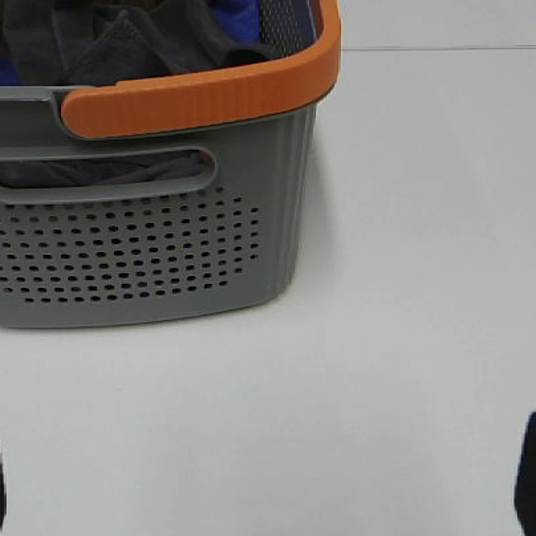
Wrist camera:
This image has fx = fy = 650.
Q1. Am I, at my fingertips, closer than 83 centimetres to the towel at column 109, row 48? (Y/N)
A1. Y

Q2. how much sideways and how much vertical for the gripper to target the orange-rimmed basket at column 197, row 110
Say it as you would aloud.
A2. left: three centimetres; up: four centimetres

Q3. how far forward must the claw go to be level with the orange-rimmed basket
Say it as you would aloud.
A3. twenty-two centimetres

